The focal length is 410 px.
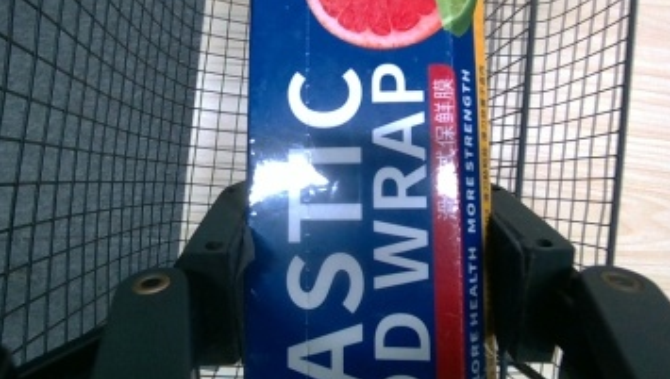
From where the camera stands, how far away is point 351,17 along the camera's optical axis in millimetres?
84

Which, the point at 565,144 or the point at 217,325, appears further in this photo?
the point at 565,144

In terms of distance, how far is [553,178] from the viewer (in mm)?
344

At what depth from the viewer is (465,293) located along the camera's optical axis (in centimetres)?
7.9

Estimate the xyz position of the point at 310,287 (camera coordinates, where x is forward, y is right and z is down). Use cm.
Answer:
(8.0, -0.5, 1.9)

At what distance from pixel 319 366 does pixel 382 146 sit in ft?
0.146

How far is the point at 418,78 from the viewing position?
8.3 centimetres

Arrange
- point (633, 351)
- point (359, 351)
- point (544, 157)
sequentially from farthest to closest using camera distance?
point (544, 157)
point (359, 351)
point (633, 351)

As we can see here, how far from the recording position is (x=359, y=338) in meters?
0.079

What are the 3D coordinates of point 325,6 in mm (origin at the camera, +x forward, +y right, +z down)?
(84, -2, -38)

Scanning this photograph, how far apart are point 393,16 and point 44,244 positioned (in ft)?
2.305

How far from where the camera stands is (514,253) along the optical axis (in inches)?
2.95

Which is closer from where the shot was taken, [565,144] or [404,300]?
[404,300]

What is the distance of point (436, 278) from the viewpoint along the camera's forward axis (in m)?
0.079

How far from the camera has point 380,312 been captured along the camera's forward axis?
79mm

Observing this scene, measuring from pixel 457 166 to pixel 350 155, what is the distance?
21 mm

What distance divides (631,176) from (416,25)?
0.356 metres

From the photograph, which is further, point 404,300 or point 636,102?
point 636,102

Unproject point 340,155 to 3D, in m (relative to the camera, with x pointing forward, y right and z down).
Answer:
(0.082, 0.001, -0.007)

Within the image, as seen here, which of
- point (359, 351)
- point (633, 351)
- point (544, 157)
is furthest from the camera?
point (544, 157)

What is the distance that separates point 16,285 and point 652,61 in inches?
30.39

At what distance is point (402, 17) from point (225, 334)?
7.1cm

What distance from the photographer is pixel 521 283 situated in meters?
0.073
